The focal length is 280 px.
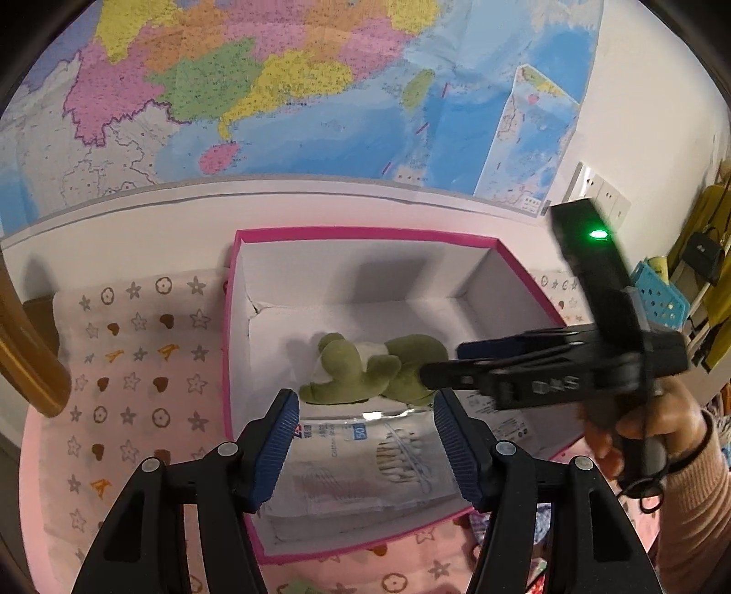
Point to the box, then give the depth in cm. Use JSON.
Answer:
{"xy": [365, 236], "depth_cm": 26.3}

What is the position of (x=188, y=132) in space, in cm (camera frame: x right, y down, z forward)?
(-15.3, -16.2, 16.5)

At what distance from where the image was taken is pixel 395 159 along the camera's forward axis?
0.794ft

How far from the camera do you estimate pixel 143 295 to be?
23.4 centimetres

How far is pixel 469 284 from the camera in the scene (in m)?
0.36

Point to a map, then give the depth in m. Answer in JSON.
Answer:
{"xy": [274, 92], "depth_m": 0.166}

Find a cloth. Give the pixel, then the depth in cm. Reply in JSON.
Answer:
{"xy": [132, 366], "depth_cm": 22.2}

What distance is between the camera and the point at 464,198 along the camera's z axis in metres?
0.29

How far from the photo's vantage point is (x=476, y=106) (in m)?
0.21

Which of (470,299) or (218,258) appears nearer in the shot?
(218,258)

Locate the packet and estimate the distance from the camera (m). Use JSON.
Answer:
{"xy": [365, 462], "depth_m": 0.202}

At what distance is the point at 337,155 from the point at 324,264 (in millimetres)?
109

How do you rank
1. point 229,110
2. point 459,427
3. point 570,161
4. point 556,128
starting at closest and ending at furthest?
point 459,427
point 229,110
point 556,128
point 570,161

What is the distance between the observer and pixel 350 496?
7.33 inches

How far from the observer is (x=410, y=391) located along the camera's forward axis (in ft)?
0.75

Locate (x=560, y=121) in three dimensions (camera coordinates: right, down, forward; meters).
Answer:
(0.246, -0.252, 0.224)

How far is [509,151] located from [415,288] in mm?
209

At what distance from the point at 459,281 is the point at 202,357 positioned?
32.0cm

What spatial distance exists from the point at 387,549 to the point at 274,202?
12.67 inches

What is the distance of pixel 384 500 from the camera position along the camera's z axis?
18.9 cm

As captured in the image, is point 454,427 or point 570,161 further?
point 570,161
